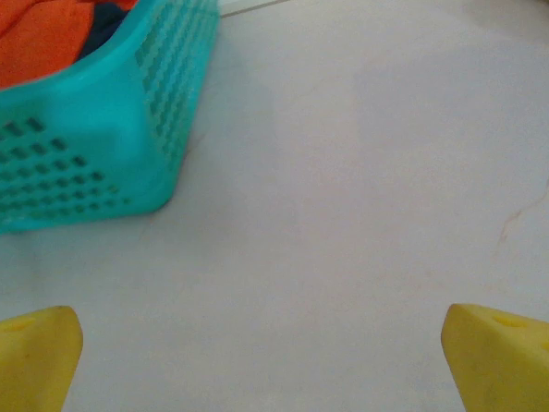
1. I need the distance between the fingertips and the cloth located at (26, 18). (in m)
Estimated at 0.274 metres.
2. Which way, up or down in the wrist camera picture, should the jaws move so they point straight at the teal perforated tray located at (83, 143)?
It's up.
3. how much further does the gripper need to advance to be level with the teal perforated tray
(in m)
I'd say 0.075 metres.
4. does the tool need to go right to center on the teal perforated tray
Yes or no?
no
